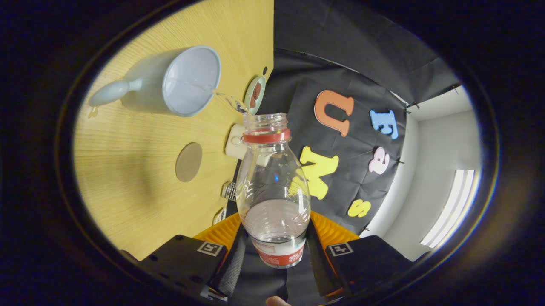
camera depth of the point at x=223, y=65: 30 cm
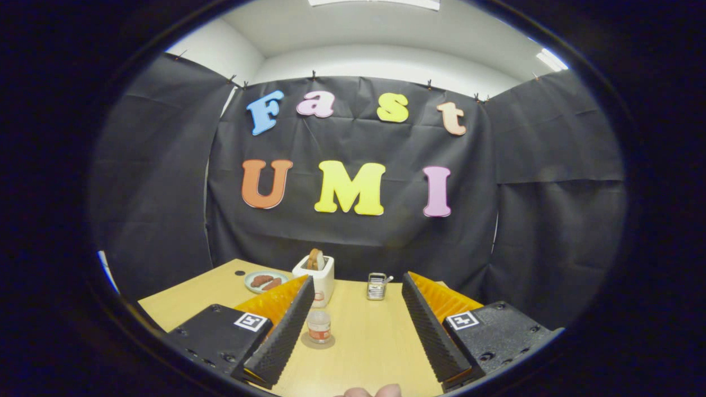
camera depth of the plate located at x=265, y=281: 66 cm
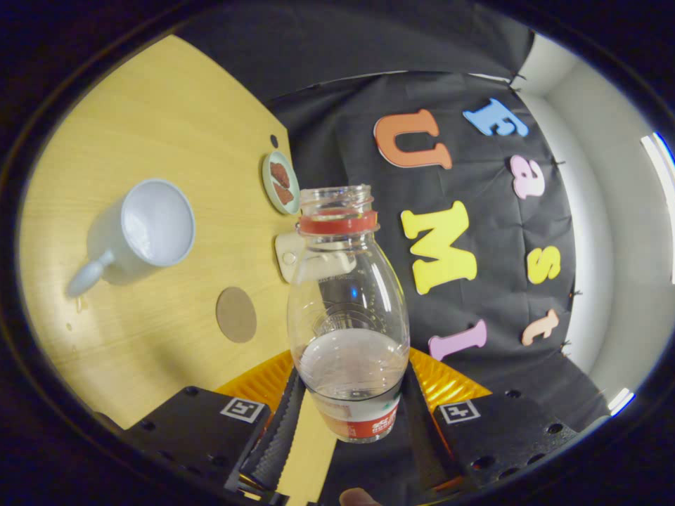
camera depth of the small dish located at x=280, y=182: 68 cm
